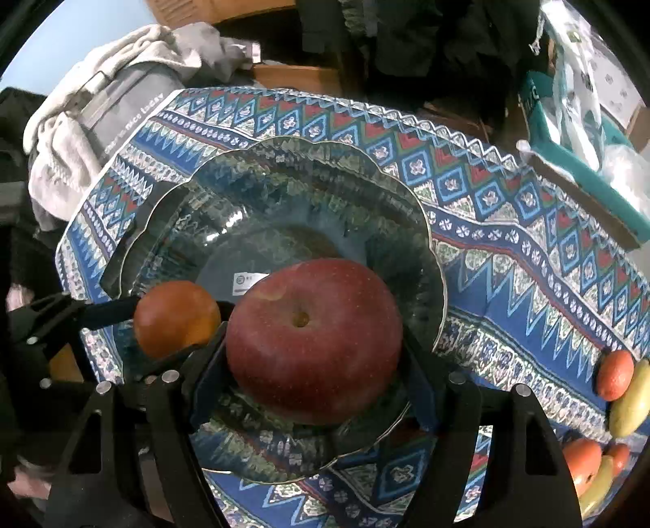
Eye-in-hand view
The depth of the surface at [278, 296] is 9.3 centimetres.
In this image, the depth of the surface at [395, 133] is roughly 20.5 centimetres.
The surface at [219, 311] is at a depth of 17.1 centimetres.
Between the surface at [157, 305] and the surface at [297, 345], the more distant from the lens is the surface at [157, 305].
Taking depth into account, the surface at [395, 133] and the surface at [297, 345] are 21.1 centimetres apart.
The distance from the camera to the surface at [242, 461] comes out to 13.5 centimetres.
